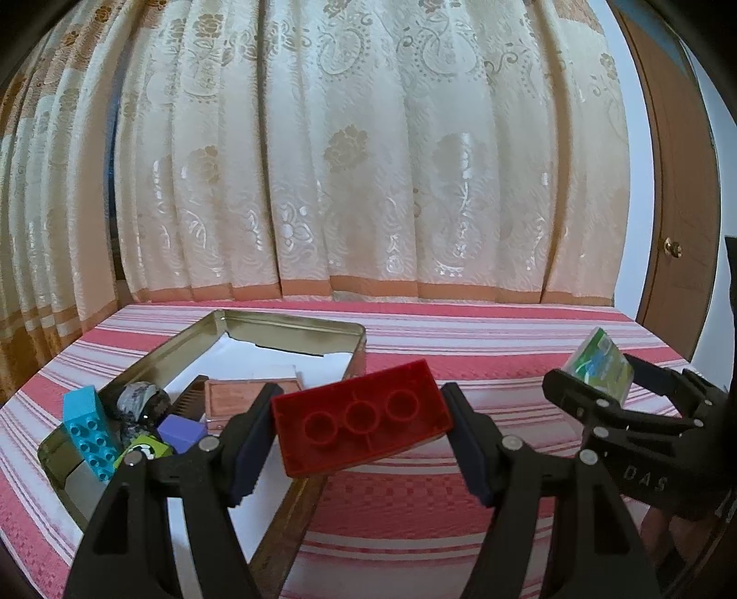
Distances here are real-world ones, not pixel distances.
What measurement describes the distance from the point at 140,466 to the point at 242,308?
441 millimetres

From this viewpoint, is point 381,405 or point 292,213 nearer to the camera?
point 381,405

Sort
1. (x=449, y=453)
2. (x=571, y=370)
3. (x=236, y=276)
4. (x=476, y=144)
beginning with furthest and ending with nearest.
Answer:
1. (x=236, y=276)
2. (x=476, y=144)
3. (x=449, y=453)
4. (x=571, y=370)

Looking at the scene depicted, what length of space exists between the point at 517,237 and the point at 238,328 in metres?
0.489

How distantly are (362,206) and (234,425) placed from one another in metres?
0.415

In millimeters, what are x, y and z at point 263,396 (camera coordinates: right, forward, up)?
(-36, 96, -30)

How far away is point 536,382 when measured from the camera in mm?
268

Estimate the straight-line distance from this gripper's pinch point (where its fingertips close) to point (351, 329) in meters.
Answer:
0.160

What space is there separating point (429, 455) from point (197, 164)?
0.548 metres

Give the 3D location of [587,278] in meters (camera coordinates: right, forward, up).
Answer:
(0.501, 0.470, 0.080)

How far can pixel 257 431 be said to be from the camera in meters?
0.082

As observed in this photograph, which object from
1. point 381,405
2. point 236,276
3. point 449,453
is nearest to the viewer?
point 381,405

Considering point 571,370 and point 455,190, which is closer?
point 571,370

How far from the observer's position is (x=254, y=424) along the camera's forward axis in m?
0.082

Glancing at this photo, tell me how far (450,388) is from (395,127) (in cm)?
41.1

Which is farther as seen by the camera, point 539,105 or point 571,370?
point 539,105

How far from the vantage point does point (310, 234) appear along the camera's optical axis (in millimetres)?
441

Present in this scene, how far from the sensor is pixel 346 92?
1.163 ft

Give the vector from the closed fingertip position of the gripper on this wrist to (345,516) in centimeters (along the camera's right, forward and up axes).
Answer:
(-0.9, 1.5, -9.3)

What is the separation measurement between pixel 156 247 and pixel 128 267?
11.6cm

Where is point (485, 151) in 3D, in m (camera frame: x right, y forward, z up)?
(0.207, 0.376, 0.271)

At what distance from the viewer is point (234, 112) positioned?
33.1 centimetres

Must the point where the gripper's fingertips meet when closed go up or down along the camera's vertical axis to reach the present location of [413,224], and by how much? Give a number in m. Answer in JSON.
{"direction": "up", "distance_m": 0.186}

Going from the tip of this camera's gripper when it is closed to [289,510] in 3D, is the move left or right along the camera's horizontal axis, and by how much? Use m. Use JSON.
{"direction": "left", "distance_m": 0.035}

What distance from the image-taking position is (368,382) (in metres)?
0.103

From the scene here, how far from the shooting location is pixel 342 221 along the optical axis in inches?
17.96

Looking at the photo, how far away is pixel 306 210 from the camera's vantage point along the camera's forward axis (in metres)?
0.422
